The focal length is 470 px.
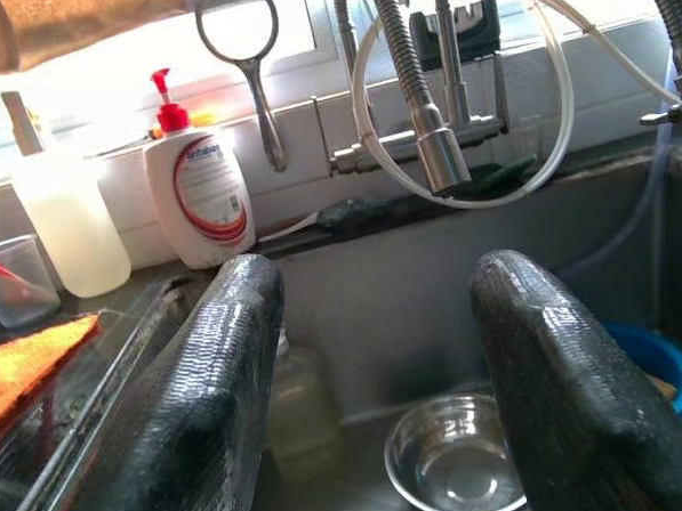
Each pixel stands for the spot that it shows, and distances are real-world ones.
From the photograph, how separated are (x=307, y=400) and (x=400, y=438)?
0.098 m

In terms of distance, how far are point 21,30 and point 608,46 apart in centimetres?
52.5

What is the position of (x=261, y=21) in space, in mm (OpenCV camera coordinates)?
(-79, -230, 445)

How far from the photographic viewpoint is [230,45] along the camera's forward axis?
449mm

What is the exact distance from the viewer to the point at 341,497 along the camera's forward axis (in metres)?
0.428

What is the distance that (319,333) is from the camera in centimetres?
47.7

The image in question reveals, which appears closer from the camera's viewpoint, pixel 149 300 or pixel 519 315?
pixel 519 315

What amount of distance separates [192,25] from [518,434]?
49.8 centimetres

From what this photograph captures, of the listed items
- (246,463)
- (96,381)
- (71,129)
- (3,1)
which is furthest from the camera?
(71,129)

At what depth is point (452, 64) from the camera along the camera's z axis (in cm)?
42.8

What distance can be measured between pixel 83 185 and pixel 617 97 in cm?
56.4

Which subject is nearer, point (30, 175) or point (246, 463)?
point (246, 463)

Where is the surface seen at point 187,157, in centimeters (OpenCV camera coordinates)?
(-14.2, -9.0, 42.3)

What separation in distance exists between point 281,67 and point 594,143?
36.6cm

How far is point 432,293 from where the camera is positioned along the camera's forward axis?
478 mm

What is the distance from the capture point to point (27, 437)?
0.817 ft

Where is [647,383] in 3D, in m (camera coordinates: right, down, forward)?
(0.041, 0.017, 0.060)

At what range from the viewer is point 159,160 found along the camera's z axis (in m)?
0.417

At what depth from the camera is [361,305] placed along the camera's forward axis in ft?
1.552

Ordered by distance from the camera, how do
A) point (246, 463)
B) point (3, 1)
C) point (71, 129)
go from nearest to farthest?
point (246, 463) < point (3, 1) < point (71, 129)

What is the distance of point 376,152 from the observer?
1.392 ft

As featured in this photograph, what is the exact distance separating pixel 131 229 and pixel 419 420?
0.363 meters

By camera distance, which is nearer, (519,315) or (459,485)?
(519,315)
